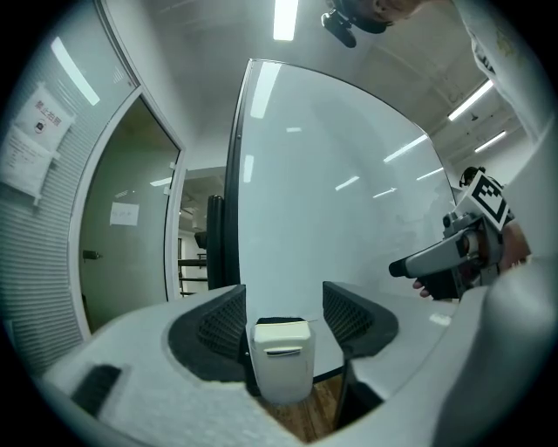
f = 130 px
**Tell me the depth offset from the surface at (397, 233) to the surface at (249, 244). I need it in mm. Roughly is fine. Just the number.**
-58

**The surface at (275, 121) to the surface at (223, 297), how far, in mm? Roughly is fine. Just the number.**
289

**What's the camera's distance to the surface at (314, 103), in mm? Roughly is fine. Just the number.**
262

